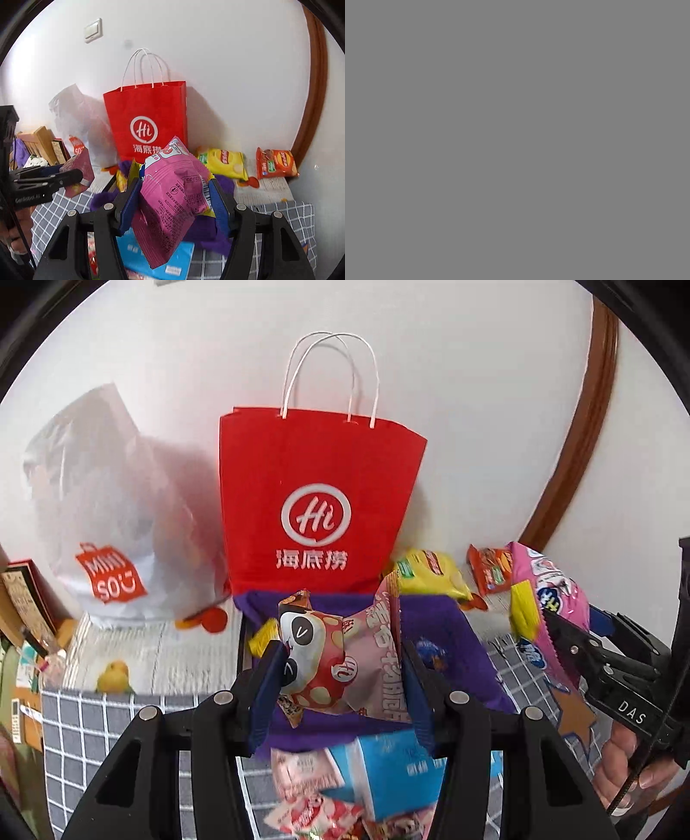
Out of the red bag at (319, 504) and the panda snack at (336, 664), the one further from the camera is the red bag.
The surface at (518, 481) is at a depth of 0.464 metres.
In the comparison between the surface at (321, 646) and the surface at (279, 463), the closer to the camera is the surface at (321, 646).
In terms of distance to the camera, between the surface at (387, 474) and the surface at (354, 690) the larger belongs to the surface at (387, 474).
